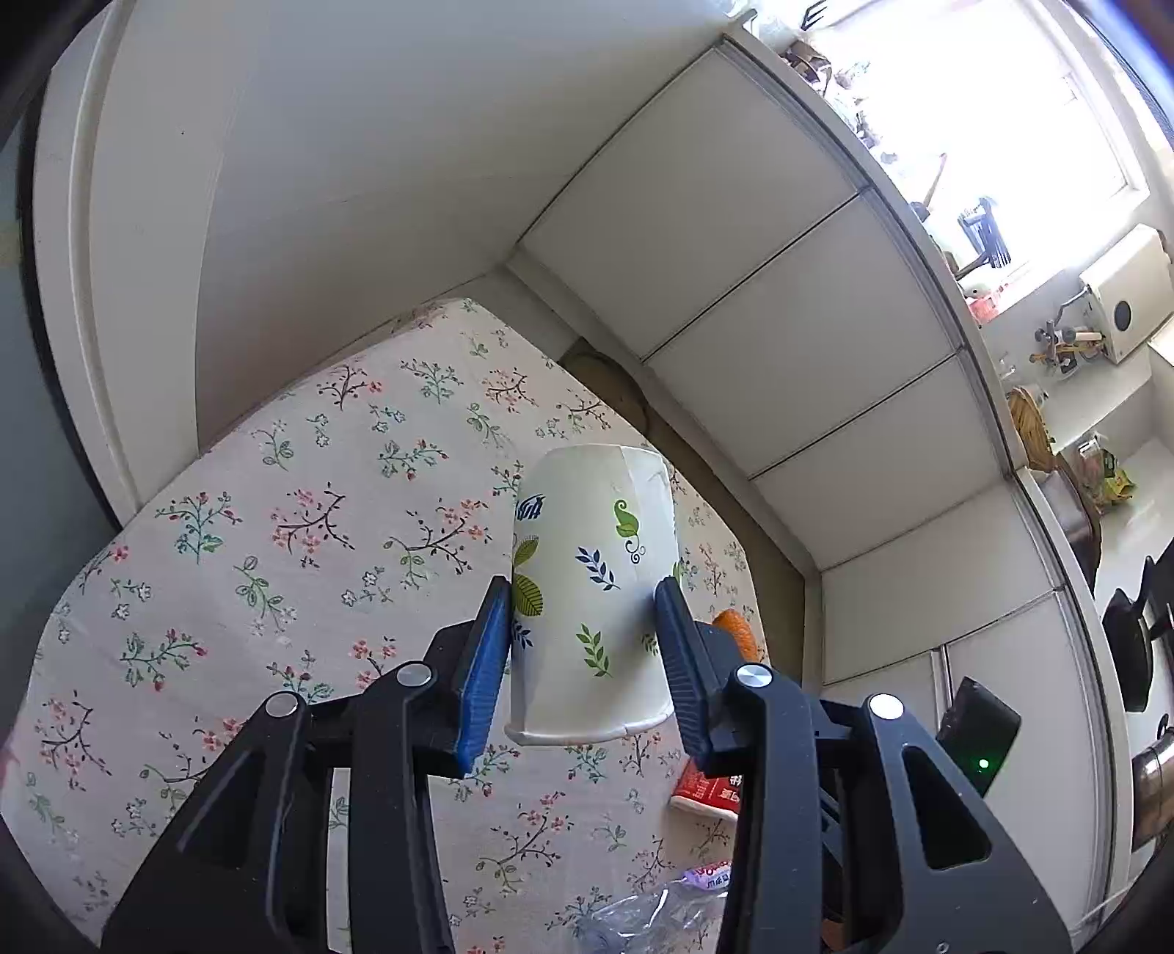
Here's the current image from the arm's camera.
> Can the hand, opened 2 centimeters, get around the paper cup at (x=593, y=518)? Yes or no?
No.
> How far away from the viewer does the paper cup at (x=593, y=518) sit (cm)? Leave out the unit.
11.7
